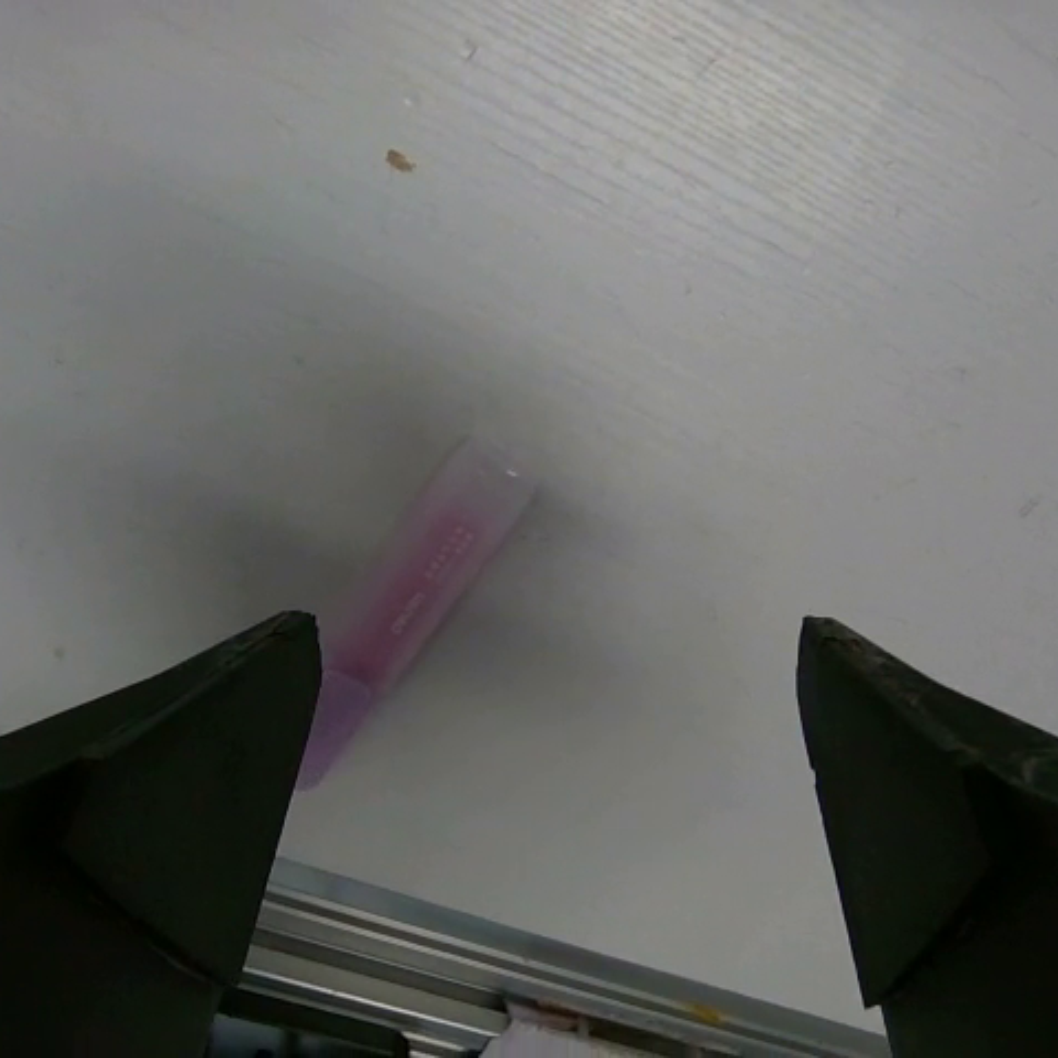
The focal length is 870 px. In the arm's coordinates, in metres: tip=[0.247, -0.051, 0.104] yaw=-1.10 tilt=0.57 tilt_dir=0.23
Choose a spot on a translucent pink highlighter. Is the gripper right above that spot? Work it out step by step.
Translucent pink highlighter: pixel (457, 523)
Going straight down, the gripper lands at: (519, 494)
Error right in the picture: about -0.017 m
Error up in the picture: about -0.007 m
Picture right, in the arm's axes = (cos(yaw), sin(yaw)) = (cos(-1.10), sin(-1.10)) = (0.454, -0.891)
Picture up, in the arm's axes = (-sin(yaw), cos(yaw)) = (0.891, 0.454)
Move = error right * picture right + error up * picture up = -0.017 * (0.454, -0.891) + (-0.007) * (0.891, 0.454) = (-0.014, 0.012) m
Goal = tip + move = (0.247, -0.051) + (-0.014, 0.012) = (0.233, -0.039) m
Length of the move = sqrt((-0.014)^2 + 0.012^2) = 0.018 m
Lined up (within 0.02 m)? 0.018 < 0.02, so yes
